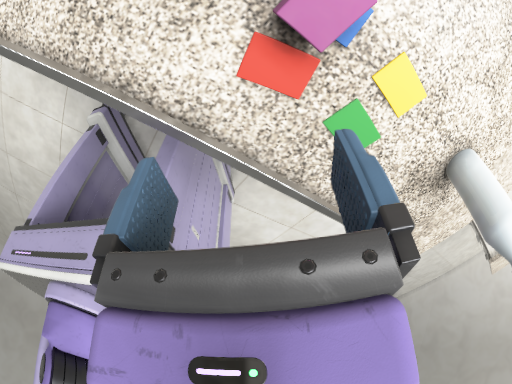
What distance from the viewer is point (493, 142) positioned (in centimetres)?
26.4

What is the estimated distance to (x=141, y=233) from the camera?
3.96 inches

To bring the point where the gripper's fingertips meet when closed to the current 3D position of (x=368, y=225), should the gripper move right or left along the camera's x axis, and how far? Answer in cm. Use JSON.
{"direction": "right", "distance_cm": 4.8}

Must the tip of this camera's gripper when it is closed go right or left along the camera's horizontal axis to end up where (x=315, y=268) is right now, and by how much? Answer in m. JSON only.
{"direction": "right", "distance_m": 0.021}

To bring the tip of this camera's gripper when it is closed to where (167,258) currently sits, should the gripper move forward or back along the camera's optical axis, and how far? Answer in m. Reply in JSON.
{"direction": "back", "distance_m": 0.061}

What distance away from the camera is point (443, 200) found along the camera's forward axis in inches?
14.72

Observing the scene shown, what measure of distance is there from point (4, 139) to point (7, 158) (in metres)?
0.22

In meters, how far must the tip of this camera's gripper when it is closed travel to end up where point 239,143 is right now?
0.16

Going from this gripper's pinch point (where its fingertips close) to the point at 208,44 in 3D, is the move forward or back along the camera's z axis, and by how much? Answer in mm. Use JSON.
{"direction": "forward", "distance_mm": 63}

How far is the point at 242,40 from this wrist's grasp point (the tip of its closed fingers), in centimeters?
14.2

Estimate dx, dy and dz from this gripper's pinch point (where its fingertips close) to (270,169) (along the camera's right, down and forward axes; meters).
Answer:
(0.024, -0.017, 0.182)

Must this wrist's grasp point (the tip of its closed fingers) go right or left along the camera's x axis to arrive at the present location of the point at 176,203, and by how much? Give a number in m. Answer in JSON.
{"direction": "left", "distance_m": 0.044}

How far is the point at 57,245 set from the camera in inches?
15.48

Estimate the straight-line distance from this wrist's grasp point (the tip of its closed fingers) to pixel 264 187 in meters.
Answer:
1.41

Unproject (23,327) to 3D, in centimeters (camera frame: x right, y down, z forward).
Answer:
(-361.8, 210.9, 202.2)

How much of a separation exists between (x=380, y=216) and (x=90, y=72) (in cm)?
29.1

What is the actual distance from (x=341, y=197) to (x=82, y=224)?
538mm

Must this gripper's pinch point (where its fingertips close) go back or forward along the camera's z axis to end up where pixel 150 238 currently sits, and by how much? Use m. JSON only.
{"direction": "back", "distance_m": 0.023}

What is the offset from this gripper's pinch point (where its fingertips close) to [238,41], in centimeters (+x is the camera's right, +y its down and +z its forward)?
(-1.1, -12.7, 6.2)

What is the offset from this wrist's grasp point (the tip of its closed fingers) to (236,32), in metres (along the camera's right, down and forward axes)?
(-0.013, -0.133, 0.055)
